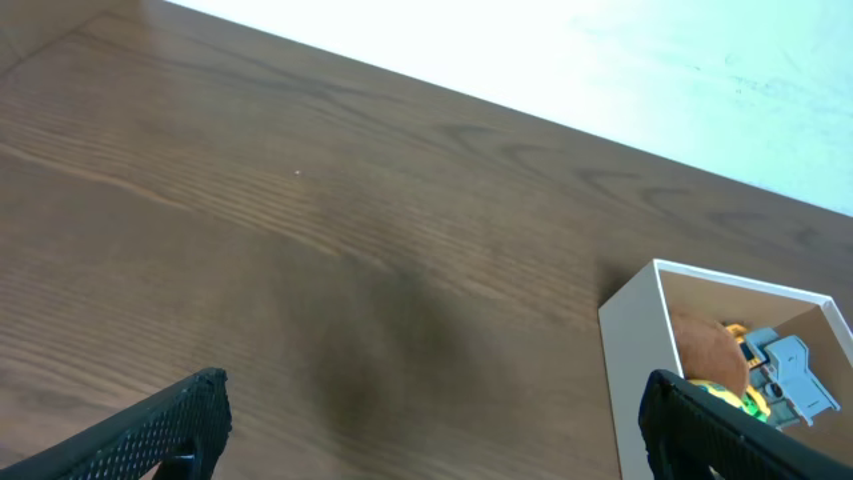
(1) is the brown soft toy on the gripper's right side
a) No
b) Yes
Solution: b
(2) Find the distance between the brown soft toy and the camera.
a) 25 cm
b) 13 cm
c) 36 cm
d) 18 cm
Solution: c
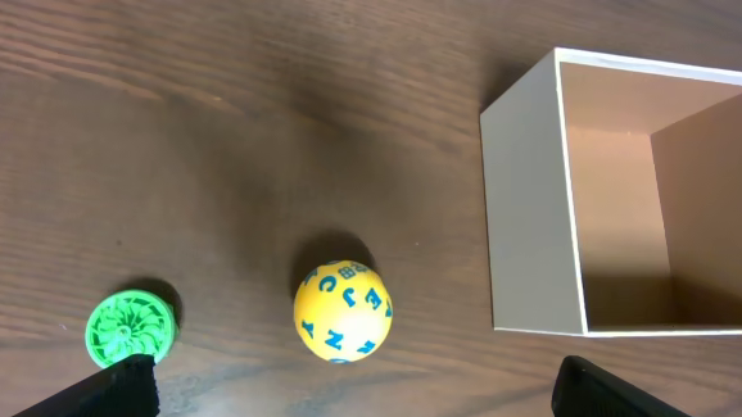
(3) is the green disc on the gripper's right side
a) No
b) Yes
Solution: a
(4) Find the distance between the green disc and the camera.
a) 6 cm
b) 12 cm
c) 26 cm
Solution: c
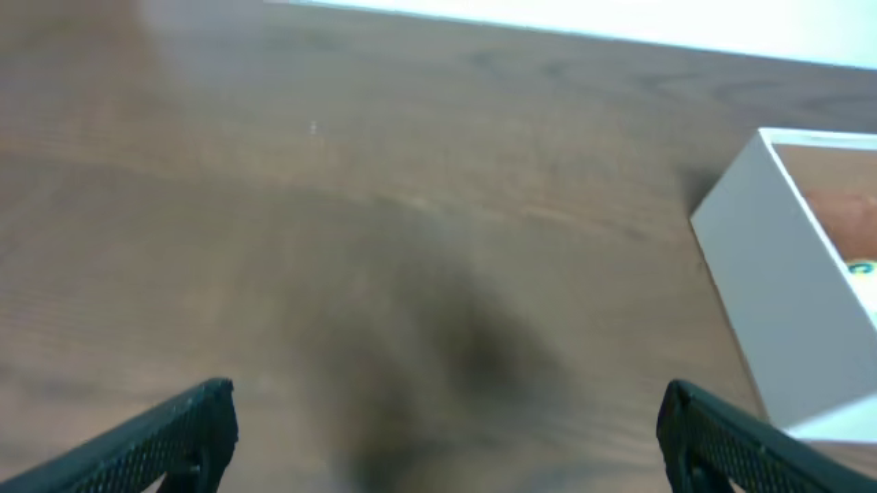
(5) is the brown soft toy on the gripper's right side
a) No
b) Yes
Solution: b
(6) Find the distance between the brown soft toy and the camera.
a) 29 cm
b) 46 cm
Solution: a
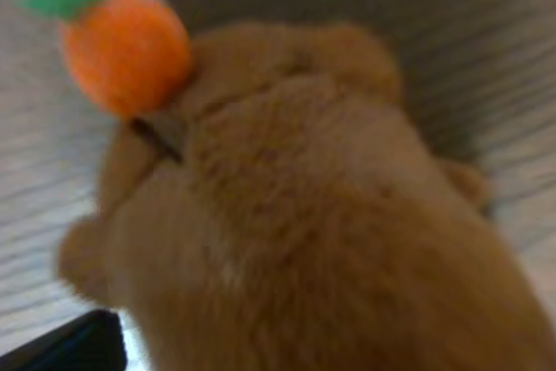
(7) Find the distance between the brown plush and the camera.
a) 16 cm
b) 2 cm
c) 8 cm
d) 4 cm
Solution: c
